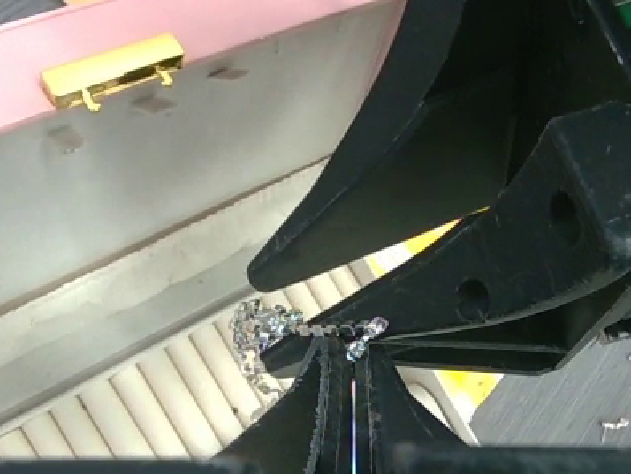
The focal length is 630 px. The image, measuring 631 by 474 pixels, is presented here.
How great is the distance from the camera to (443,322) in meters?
0.12

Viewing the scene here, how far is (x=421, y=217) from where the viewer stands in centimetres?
17.2

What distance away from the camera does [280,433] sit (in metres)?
0.09

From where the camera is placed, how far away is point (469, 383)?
41.3 cm

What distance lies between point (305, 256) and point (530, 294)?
0.264ft

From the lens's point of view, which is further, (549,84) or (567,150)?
(549,84)

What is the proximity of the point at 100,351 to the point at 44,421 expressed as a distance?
3.9 centimetres

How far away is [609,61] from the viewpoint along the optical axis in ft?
0.29

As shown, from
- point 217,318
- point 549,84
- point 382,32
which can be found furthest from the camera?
point 217,318

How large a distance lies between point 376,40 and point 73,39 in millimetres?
117

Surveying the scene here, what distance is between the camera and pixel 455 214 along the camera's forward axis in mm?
176

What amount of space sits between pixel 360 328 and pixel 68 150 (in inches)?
4.10

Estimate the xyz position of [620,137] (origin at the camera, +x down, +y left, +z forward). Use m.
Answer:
(-0.013, -0.041, 0.082)

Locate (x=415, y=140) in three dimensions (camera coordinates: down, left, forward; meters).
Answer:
(-0.020, -0.021, 0.135)

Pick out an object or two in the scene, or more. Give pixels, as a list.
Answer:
- silvery chain [315,325]

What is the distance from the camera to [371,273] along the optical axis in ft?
1.14

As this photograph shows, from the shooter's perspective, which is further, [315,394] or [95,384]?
[95,384]

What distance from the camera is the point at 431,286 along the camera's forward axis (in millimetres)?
126
